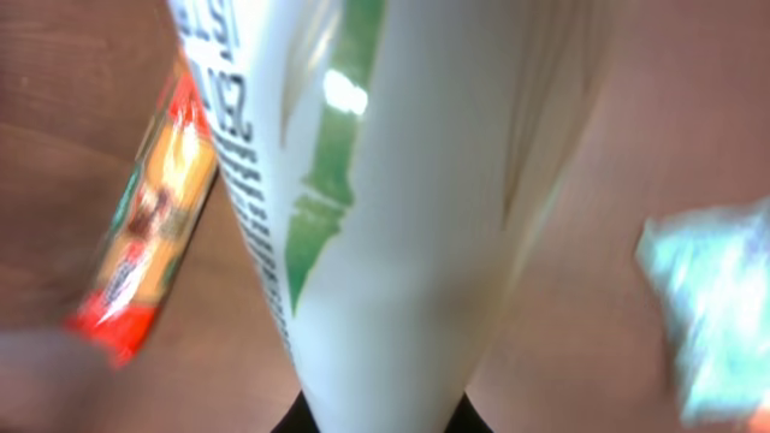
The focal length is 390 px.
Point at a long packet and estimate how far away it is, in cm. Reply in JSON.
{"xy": [146, 241], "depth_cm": 37.4}
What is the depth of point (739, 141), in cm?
29.1
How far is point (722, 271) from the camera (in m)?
0.29
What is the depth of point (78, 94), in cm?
43.6
